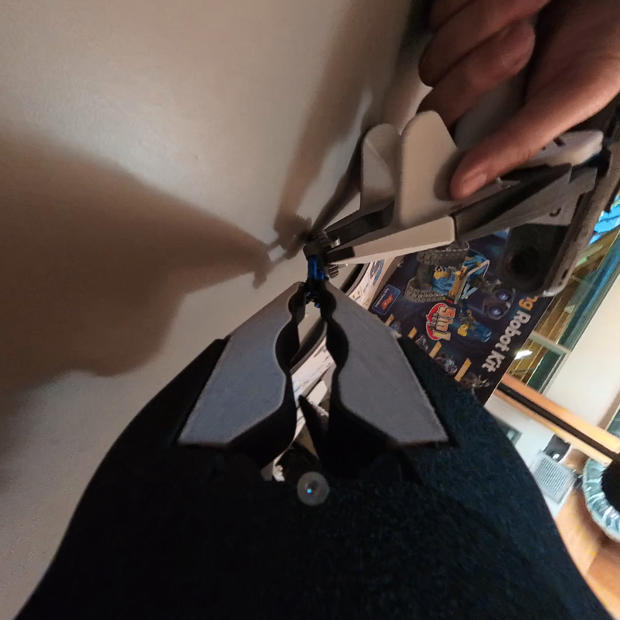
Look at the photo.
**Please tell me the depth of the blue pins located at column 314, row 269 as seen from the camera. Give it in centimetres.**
15

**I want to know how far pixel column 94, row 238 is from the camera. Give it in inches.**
3

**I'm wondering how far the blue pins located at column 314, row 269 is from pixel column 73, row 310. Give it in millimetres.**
100

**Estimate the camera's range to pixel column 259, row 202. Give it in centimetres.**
12

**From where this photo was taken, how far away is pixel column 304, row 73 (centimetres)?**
11

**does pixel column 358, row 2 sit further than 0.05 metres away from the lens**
yes

